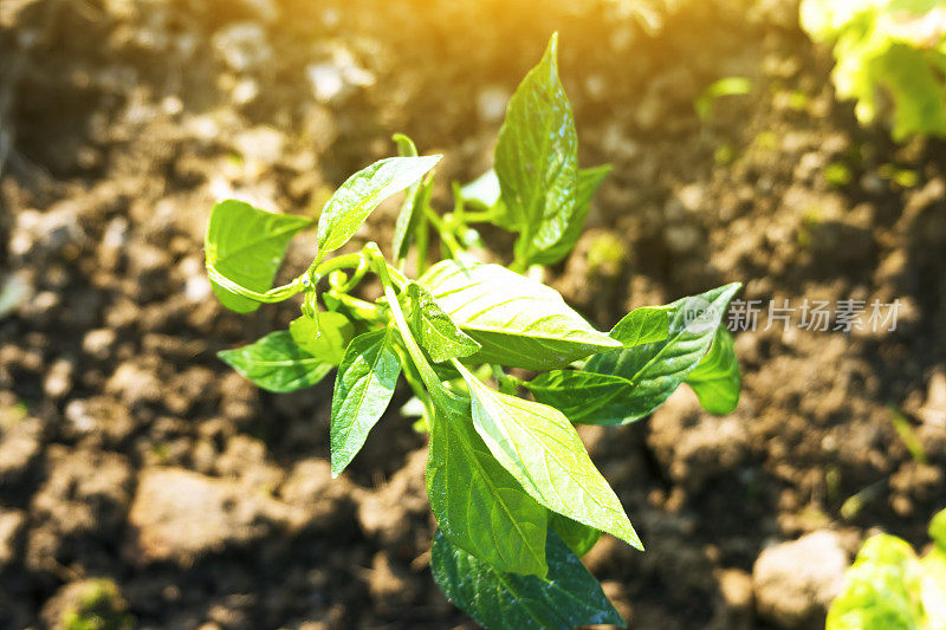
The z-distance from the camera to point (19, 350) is 47.0 centimeters.
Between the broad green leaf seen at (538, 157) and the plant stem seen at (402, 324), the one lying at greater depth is the broad green leaf.
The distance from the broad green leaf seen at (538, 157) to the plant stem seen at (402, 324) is 8.8 centimeters.
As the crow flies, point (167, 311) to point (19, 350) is 7.1 centimeters.
